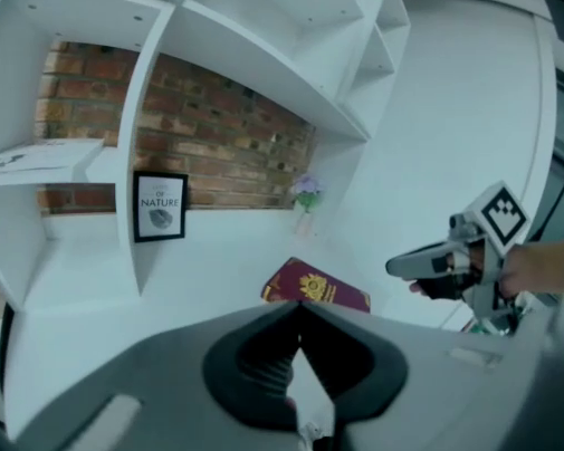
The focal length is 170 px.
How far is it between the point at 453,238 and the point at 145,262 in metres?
0.629

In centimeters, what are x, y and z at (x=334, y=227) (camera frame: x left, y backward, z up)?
(-23.9, -74.5, -0.8)

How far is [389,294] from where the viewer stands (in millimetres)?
612

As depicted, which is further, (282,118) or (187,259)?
(282,118)

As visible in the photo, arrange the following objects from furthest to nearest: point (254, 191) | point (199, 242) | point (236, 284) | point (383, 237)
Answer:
1. point (254, 191)
2. point (383, 237)
3. point (199, 242)
4. point (236, 284)

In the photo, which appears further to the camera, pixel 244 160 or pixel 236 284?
pixel 244 160

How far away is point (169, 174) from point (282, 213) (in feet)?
1.707

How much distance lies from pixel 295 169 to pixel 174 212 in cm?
59.1

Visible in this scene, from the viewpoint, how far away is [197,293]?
0.361 metres

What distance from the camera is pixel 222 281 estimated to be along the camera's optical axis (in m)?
0.419

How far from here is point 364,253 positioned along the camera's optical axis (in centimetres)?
67.3

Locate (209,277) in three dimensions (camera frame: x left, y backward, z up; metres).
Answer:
(0.189, -0.417, -0.135)

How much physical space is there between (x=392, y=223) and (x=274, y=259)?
1.578 feet

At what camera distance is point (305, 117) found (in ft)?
1.995

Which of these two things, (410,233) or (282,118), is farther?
(282,118)

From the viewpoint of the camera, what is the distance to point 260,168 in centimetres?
70.2

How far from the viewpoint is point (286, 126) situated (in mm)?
668

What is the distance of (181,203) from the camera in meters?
0.480

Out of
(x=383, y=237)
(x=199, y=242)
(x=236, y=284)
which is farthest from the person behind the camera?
(x=383, y=237)

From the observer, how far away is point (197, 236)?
0.555m

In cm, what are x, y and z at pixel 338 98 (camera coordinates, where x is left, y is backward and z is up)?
(-14.5, -36.6, 33.7)

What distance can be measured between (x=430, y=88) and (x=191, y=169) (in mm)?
967

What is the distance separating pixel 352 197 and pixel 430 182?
12.55 inches
